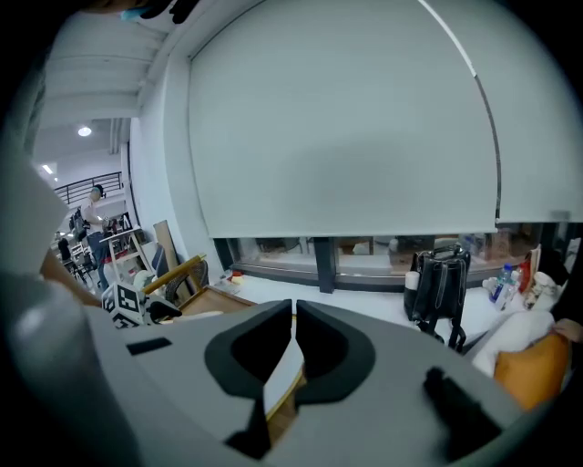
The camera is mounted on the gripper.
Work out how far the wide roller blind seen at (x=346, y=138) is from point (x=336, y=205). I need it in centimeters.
The distance is about 26.9 cm.
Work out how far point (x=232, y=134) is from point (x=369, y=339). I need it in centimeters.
The distance is about 93.0 cm.
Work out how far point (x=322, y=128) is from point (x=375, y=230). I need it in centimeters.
The distance is about 46.4 cm.
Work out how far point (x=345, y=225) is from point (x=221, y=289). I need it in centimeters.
The distance is about 99.6 cm.
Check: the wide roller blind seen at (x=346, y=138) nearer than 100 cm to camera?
Yes
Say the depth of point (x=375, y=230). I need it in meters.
It's 0.508 m away.
